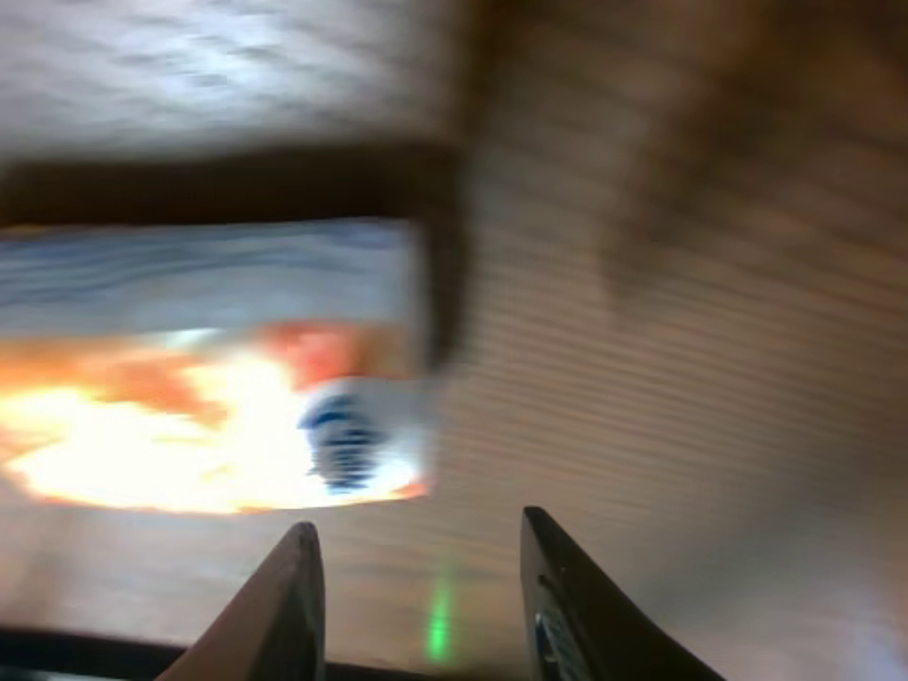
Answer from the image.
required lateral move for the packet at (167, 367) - left
